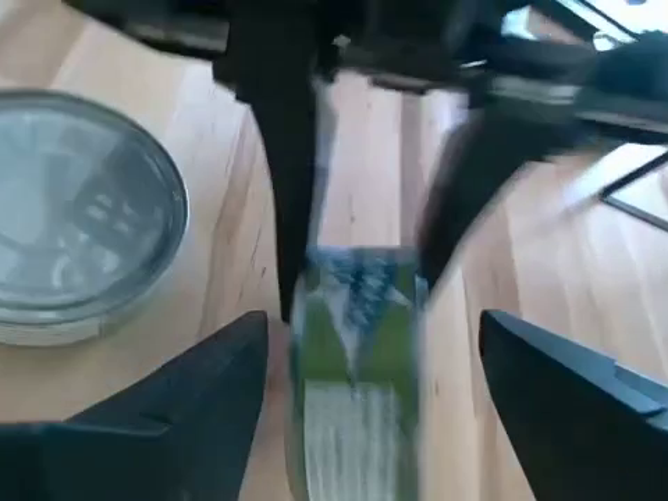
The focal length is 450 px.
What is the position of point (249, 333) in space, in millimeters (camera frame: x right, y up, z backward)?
(-17, -16, -90)

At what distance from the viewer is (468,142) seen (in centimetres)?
11.6

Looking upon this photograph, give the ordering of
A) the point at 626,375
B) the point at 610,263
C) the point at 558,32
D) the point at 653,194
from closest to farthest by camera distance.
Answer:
the point at 626,375 → the point at 610,263 → the point at 653,194 → the point at 558,32

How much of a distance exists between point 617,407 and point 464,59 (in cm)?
9.1

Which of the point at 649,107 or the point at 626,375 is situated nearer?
the point at 626,375

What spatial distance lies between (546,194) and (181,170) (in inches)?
10.55

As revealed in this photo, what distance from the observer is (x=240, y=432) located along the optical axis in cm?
8.4

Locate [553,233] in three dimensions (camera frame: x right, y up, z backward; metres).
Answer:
(0.158, 0.013, -0.324)

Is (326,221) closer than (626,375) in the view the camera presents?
No

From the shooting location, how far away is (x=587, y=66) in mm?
110

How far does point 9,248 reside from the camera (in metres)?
0.134

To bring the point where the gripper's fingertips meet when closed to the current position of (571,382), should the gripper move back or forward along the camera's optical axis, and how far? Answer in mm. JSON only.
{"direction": "back", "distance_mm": 38}

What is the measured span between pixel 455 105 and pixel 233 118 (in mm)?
178

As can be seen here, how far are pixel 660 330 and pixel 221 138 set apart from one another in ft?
1.111

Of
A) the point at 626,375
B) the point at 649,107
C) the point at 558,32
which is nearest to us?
the point at 626,375

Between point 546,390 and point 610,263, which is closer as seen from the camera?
point 546,390

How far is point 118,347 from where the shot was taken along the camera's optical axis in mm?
164

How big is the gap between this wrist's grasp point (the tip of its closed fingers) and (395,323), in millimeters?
6

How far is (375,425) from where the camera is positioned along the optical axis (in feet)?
0.357

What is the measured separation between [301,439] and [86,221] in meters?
0.099

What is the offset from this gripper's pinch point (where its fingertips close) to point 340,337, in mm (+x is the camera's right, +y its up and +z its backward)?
(-10, -3, -3)

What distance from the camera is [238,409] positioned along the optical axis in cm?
8.3

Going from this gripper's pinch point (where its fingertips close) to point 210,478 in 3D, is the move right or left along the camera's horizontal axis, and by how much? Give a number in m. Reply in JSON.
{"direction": "left", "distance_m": 0.031}

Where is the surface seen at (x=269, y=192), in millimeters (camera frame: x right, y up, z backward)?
(-32, 29, -225)

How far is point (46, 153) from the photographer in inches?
5.94

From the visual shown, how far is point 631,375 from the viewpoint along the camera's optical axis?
0.234 ft

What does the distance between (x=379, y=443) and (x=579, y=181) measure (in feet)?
1.136
